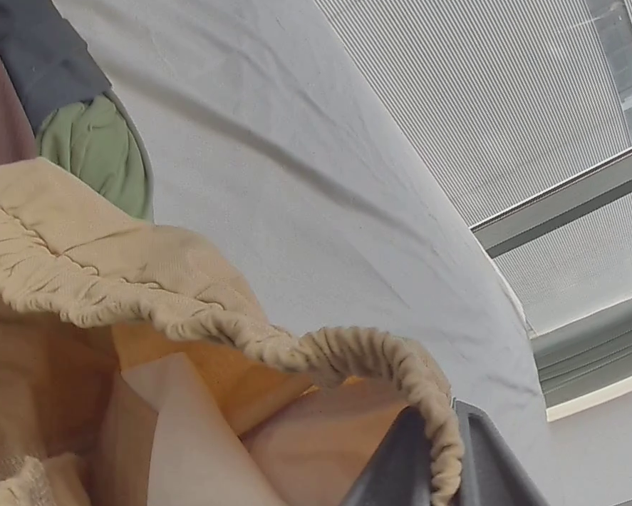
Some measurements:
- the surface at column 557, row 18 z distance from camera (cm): 86.2
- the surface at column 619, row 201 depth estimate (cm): 112.6
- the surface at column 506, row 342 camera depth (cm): 105.3
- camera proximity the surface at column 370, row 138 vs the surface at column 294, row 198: surface at column 294, row 198
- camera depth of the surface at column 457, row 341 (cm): 74.0
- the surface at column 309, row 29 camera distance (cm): 80.4
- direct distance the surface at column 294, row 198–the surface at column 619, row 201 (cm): 137.2
